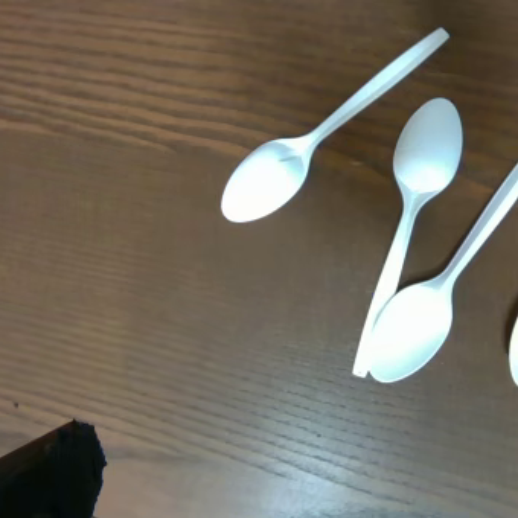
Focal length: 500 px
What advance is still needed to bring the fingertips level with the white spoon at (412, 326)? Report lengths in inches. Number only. 6.5
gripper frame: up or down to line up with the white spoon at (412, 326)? down
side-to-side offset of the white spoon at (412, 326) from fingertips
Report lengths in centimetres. 4.8 right
